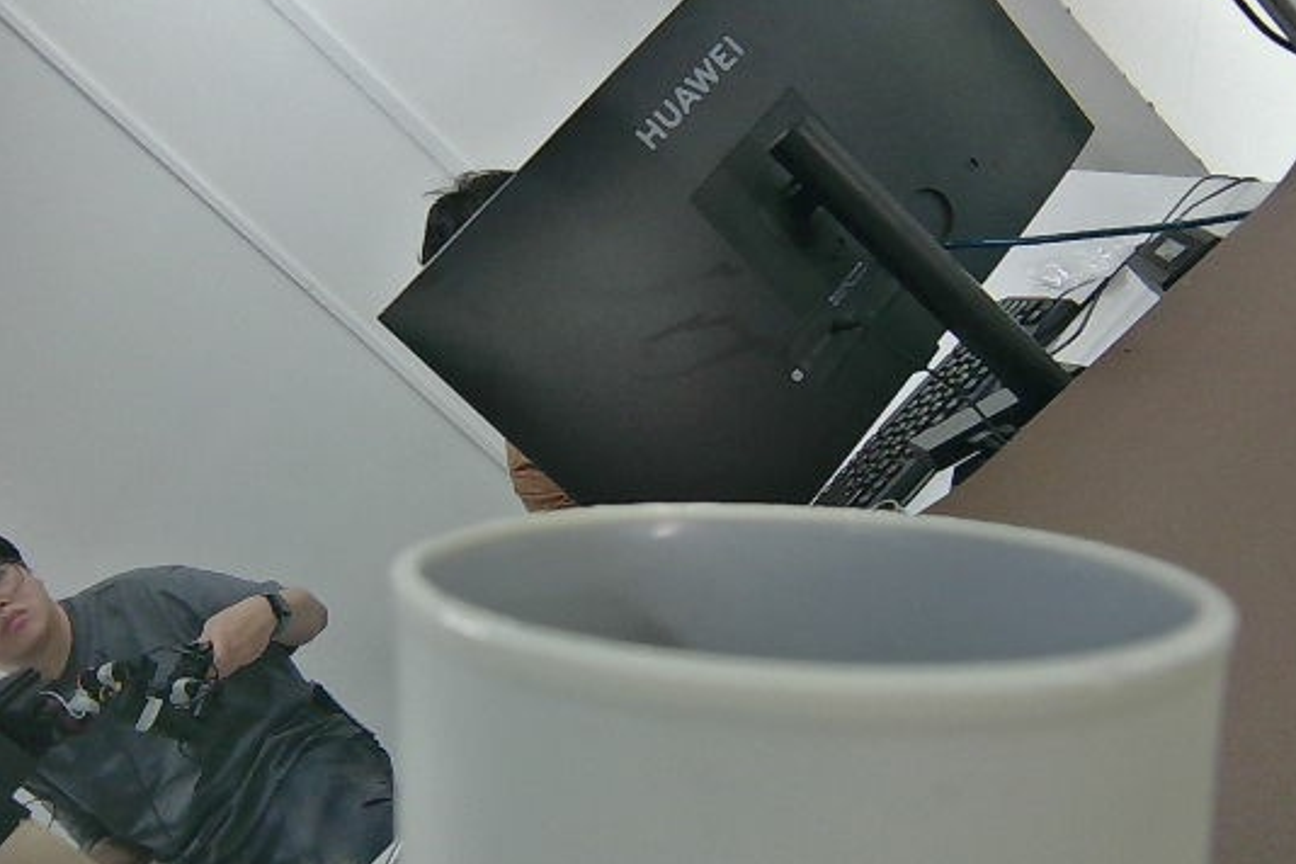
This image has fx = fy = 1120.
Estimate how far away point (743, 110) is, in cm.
81.1
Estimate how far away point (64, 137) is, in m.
2.44
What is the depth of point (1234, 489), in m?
0.51
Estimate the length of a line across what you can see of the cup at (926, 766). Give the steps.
Actual size ≈ 8.8 cm
Opposite edges: (401, 766), (1214, 766)
Apparent size = 1214 - 401 = 813 px
